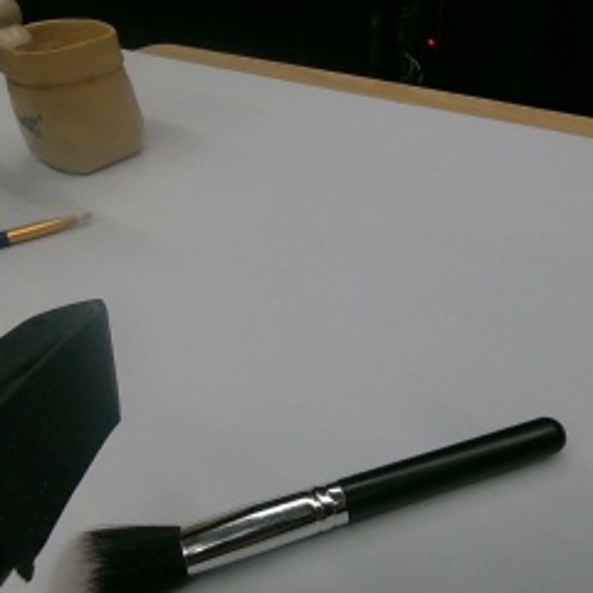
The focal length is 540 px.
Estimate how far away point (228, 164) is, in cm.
34.8
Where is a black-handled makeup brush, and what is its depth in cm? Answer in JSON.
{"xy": [349, 502], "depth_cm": 14.9}
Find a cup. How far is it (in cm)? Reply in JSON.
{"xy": [70, 92], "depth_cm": 31.2}
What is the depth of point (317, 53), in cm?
149.2
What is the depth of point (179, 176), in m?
0.336
